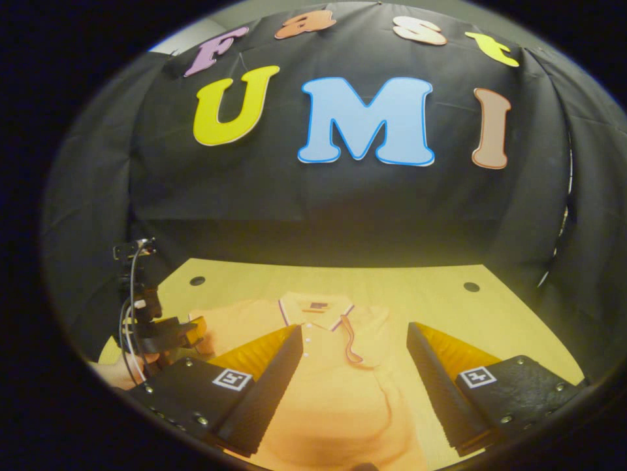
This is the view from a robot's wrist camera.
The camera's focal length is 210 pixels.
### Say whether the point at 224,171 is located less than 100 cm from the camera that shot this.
Yes.

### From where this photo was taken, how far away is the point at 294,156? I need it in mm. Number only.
513

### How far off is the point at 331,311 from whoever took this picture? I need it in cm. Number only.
43.6

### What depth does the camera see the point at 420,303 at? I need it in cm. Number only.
43.4

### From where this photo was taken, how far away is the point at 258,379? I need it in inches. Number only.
2.9

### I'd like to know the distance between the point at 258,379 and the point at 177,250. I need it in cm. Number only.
80.2

